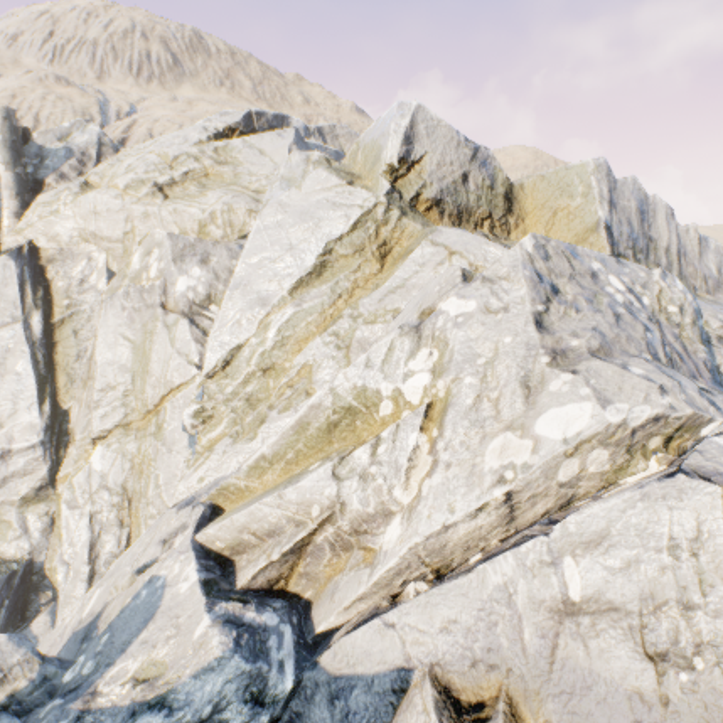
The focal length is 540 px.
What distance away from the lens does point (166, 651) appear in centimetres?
727

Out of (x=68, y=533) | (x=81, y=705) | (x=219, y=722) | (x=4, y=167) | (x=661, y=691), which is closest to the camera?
(x=661, y=691)

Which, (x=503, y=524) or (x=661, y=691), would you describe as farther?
(x=503, y=524)

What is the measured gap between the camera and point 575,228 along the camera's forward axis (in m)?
17.9

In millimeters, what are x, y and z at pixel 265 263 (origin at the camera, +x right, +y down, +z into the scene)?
(-2893, -2942, 17275)

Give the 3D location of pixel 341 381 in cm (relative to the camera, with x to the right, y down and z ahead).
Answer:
(-31, 38, 924)

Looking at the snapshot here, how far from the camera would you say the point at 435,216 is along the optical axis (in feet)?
58.6

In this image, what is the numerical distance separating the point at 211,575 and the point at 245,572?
53cm

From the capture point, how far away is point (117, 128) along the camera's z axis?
195 feet

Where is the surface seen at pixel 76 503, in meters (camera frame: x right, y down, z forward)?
(-9.44, 4.80, 18.35)

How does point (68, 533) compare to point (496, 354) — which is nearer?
point (496, 354)

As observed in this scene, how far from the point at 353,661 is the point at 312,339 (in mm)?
10230

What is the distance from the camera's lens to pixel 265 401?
15.5 metres

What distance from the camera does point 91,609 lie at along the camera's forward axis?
39.2ft

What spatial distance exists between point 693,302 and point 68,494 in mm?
19925

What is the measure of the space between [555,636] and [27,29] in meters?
106

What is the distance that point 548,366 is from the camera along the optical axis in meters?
7.67

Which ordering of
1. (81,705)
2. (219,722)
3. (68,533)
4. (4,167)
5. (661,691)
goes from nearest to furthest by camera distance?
(661,691), (219,722), (81,705), (68,533), (4,167)

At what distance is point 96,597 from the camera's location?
40.3 ft

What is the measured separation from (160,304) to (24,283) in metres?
9.00

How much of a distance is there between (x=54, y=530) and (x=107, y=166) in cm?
1595

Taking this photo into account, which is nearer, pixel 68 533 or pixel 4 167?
pixel 68 533

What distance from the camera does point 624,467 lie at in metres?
7.43
